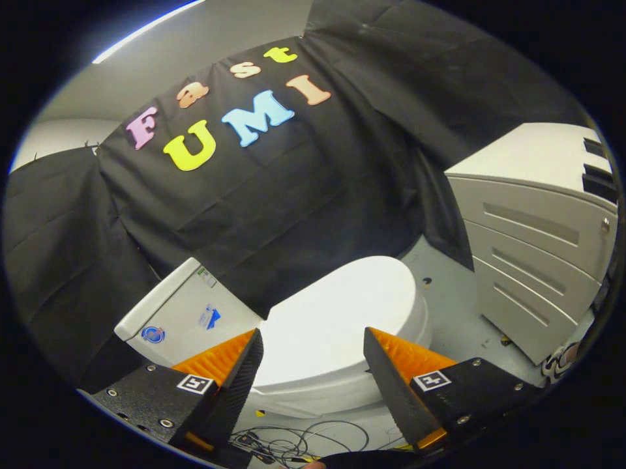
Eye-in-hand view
Measured in 3D, the distance from pixel <332, 227> to pixel <277, 163> is 50.5 cm.
The distance of pixel <252, 141> from pixel <408, 101> is about 82.8 cm.
The Euclidean distance from pixel <229, 269> to pixel <201, 208> measures 42.8 cm.
The camera sees pixel <408, 101> at a depth of 69.3 cm.
Pixel <332, 227> lies at roughly 118.3 cm from the camera.
In this image, the depth of pixel <201, 208> is roughly 102.2 cm.
Pixel <277, 163> sits 104.3 cm from the camera.
Between pixel <252, 141> and pixel <229, 269>, the one lying at greater depth is pixel <229, 269>.
